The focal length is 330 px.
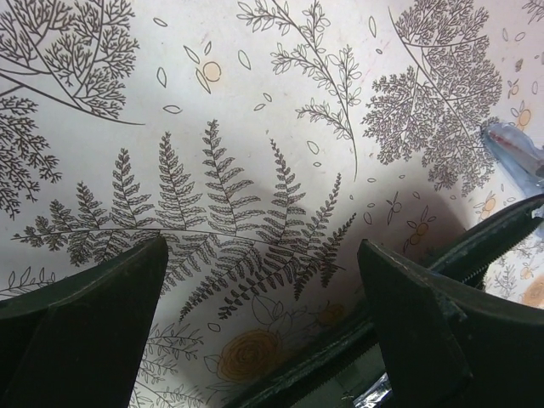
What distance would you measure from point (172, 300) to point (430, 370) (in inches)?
4.67

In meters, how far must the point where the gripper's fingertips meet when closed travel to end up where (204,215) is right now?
0.030

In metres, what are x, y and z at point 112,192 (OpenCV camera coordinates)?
(-0.062, -0.006, 0.134)

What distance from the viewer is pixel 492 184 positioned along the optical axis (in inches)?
8.81

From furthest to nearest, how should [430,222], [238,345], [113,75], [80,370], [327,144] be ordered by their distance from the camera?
[430,222]
[238,345]
[327,144]
[113,75]
[80,370]

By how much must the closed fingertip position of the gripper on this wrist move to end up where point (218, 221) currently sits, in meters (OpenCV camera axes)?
(-0.021, -0.011, 0.008)

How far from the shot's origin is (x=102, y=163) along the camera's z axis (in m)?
0.129

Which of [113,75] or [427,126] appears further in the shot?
[427,126]

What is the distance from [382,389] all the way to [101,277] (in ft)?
0.803

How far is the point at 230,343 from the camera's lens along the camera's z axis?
0.190 m

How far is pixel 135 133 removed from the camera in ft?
0.423

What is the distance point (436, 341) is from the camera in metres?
0.083

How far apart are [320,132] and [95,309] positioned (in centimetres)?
11.9

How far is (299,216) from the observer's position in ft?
0.569

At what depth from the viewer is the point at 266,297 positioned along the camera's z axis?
0.612ft

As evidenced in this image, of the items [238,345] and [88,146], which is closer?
[88,146]

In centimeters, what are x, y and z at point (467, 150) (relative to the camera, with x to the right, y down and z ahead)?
(12.3, -3.5, 20.1)

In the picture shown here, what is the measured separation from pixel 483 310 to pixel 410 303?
0.090 feet

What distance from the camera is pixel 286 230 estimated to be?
174 millimetres

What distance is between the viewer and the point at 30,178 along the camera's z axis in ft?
0.398

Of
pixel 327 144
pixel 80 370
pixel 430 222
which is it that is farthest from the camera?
pixel 430 222

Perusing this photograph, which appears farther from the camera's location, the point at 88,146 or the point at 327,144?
the point at 327,144

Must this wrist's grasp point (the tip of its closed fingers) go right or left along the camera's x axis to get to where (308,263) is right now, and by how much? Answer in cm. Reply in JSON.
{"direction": "right", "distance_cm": 2.6}

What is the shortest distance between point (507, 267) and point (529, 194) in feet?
0.223

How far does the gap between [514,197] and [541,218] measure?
9.5 cm

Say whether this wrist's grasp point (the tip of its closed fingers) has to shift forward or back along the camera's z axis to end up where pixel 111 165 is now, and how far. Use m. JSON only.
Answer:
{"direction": "back", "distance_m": 0.019}

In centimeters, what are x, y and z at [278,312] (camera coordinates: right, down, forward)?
(0.8, 6.1, 19.4)
